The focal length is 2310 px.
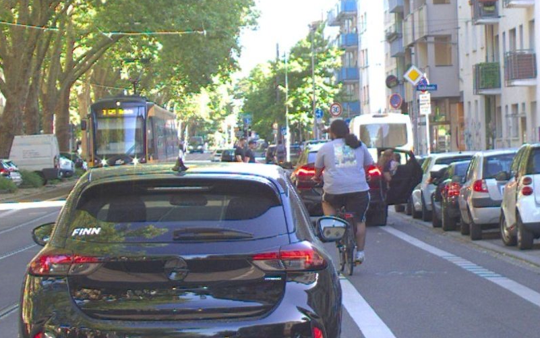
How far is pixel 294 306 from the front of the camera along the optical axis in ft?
37.7

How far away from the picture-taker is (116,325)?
11516 mm

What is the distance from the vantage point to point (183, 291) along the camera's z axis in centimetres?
1137

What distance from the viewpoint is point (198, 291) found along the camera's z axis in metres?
11.5

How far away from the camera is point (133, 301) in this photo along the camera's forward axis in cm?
1137

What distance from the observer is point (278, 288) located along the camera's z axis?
11.5 metres
